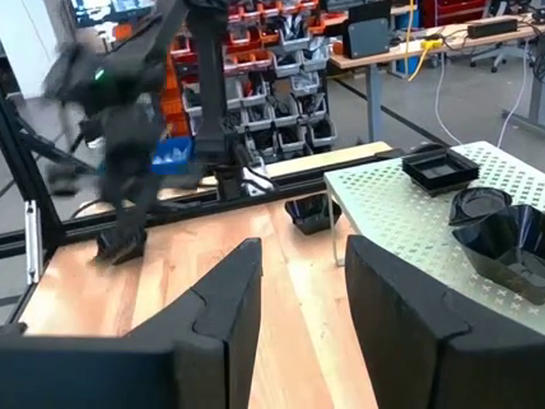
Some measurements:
Say the move that gets the fingers lined up with the glossy black dish at column 534, row 251.
Options: right by 22.6 centimeters and down by 12.4 centimeters | right by 22.6 centimeters and up by 12.4 centimeters | left by 22.6 centimeters and down by 12.4 centimeters | left by 22.6 centimeters and up by 12.4 centimeters
Answer:
right by 22.6 centimeters and down by 12.4 centimeters
Approach-axis distance from fingertips to the glossy black dish at column 534, row 251, please.
Options: 40.6 centimeters | 21.2 centimeters
Answer:
21.2 centimeters
